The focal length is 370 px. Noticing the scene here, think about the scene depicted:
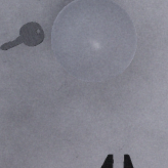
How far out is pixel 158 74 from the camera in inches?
12.56

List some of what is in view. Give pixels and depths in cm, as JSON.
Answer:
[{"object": "key", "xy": [27, 36], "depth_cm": 34.0}]

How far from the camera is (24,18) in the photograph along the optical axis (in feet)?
1.124

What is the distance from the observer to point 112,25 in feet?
0.871

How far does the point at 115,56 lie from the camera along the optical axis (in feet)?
0.884
